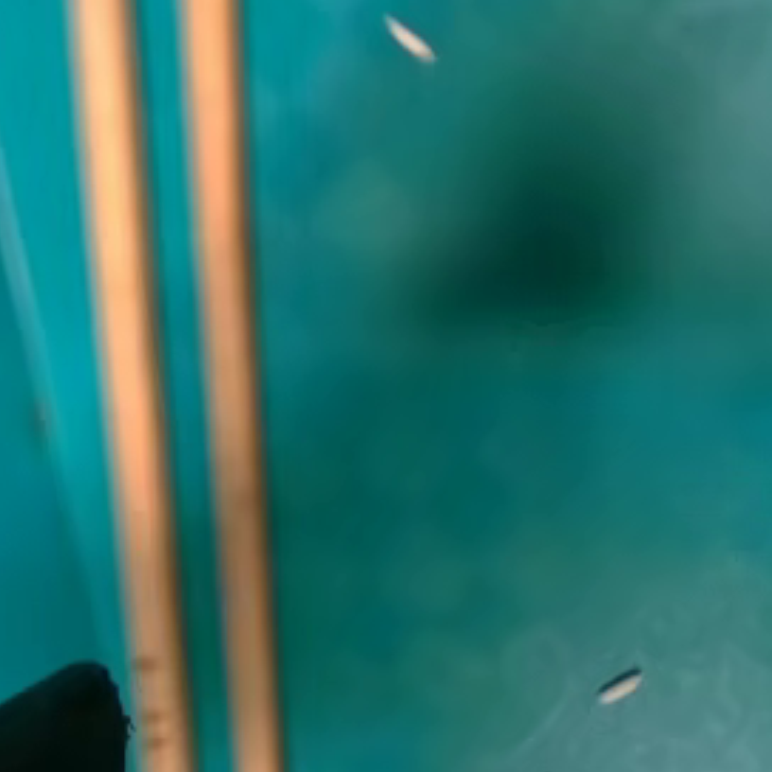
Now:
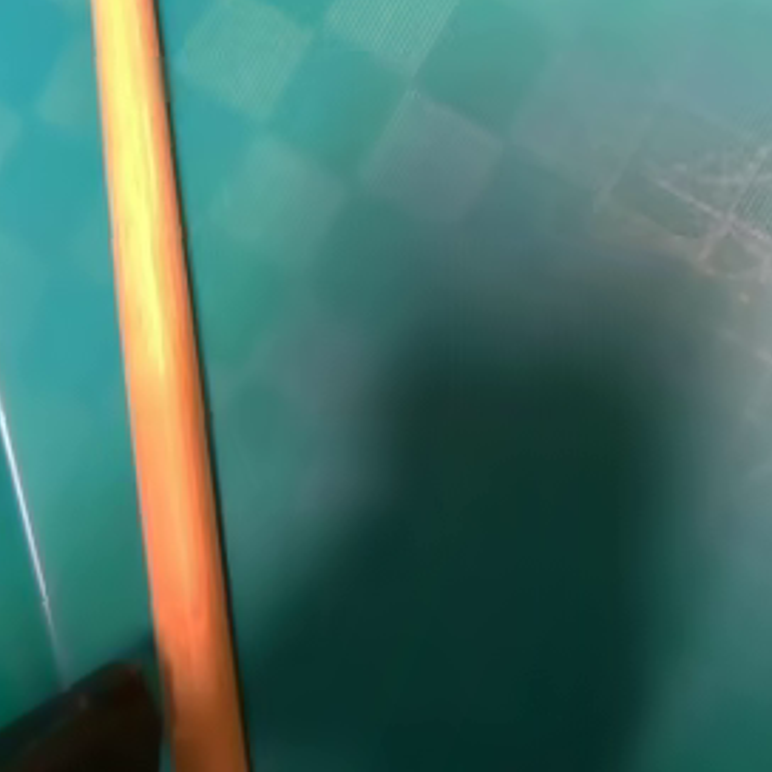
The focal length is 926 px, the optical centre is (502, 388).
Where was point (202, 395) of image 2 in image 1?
[136, 125]
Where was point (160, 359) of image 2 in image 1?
[102, 91]
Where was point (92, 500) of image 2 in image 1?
[50, 200]
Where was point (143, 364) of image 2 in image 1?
[89, 94]
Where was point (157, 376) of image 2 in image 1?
[100, 104]
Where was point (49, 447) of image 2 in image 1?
[17, 154]
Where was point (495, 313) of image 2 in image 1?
[366, 82]
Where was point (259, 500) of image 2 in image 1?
[177, 213]
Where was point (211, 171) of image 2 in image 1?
out of view
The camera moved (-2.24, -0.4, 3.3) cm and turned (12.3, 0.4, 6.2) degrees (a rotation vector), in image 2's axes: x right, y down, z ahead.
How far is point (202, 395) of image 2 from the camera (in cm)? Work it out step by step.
Match in image 1: (136, 125)
Lens distortion: small
Without the rotation = (136, 125) rotated by (-12.3, -0.4, -6.2) degrees = (125, 369)
Parallax in x = 125 - 202 = -77 px
Pixels from centre = 125 - 502 = -377 px
Depth = (focal length × move right - pixels from centre × move ahead) / parallax = (926 × (-2.24) - (-377) × 3.3) / (-77) = (-2074.24 - (-1244.1)) / (-77) = -830.14 / (-77) = 10.8 cm
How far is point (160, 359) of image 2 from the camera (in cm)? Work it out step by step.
Match in image 1: (102, 91)
Lens distortion: small
Without the rotation = (102, 91) rotated by (-12.3, -0.4, -6.2) degrees = (92, 341)
Parallax in x = 92 - 160 = -68 px
Pixels from centre = 92 - 502 = -410 px
Depth = (focal length × move right - pixels from centre × move ahead) / parallax = (926 × (-2.24) - (-410) × 3.3) / (-68) = (-2074.24 - (-1353)) / (-68) = -721.24 / (-68) = 10.6 cm
